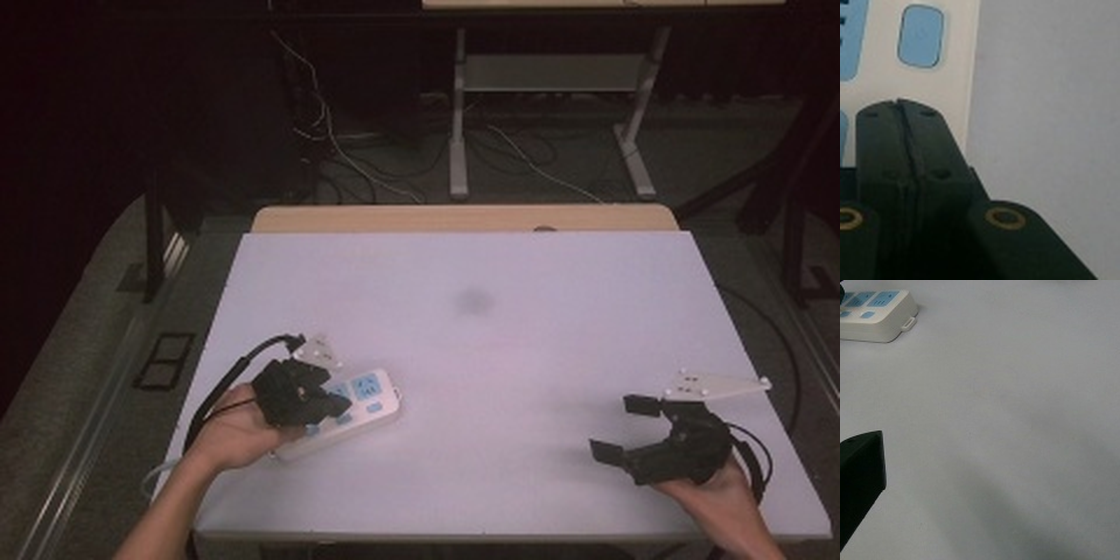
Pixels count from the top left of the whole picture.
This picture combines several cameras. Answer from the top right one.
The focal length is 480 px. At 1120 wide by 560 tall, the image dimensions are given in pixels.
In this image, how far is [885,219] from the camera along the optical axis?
78 mm

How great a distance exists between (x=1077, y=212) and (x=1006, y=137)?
0.032 metres

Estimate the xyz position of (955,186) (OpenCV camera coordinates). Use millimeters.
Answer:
(-4, 8, 80)

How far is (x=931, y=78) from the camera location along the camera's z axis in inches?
5.17

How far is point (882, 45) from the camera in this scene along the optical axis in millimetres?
129

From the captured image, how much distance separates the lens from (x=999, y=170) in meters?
0.162

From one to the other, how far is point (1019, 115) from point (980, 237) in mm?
100

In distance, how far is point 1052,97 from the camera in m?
0.172

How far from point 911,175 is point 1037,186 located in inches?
3.49

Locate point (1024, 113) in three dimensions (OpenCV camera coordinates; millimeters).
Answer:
(13, -9, 168)

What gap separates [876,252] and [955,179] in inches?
0.82

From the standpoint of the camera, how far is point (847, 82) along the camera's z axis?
124mm

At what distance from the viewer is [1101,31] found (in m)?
0.181

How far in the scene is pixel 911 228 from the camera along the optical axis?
0.260 ft

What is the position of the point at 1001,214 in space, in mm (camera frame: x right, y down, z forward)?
(3, 11, 77)

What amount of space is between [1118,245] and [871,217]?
115 mm

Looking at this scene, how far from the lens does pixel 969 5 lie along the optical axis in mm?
139
